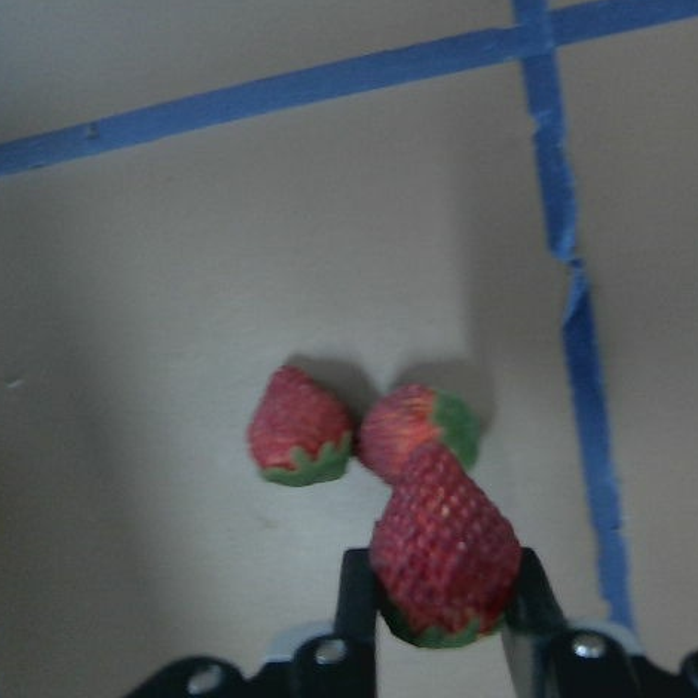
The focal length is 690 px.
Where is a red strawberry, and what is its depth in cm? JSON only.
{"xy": [446, 550], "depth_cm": 13.1}
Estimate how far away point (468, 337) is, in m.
0.21
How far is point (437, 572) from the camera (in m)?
0.13
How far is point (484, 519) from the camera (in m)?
0.14
